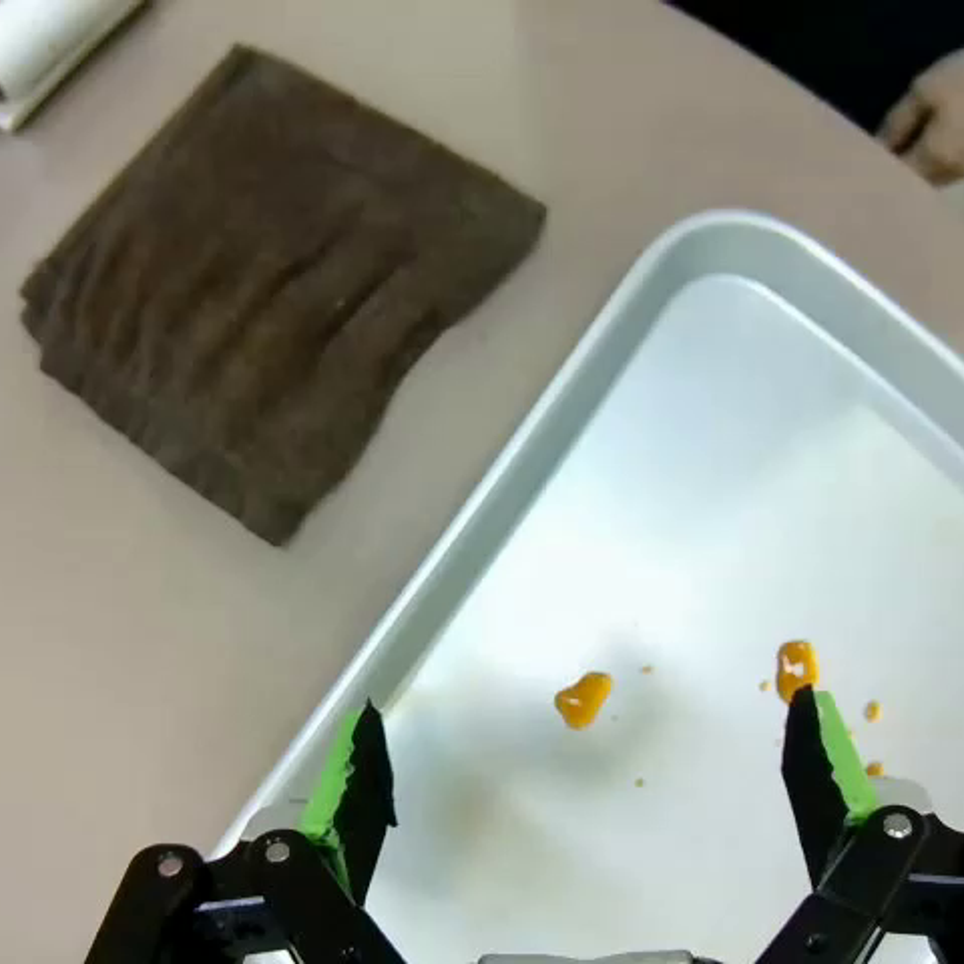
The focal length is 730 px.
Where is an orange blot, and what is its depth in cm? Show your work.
Position in the image: (577, 701)
Edge pixels: (563, 715), (612, 684)
Size in the image = sqrt((612 - 563)**2 + (715 - 684)**2) = 58 px
Actual size ~ 2.0 cm
Depth = focal length * actual size / size in the image = 730 * 2.0 / 58 = 25.2 cm
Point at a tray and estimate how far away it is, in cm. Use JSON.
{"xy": [760, 462], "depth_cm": 25.1}
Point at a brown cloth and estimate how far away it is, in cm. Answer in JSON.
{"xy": [237, 306], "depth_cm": 25.6}
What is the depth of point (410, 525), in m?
0.251
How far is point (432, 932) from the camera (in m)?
0.227
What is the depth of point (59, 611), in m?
0.249
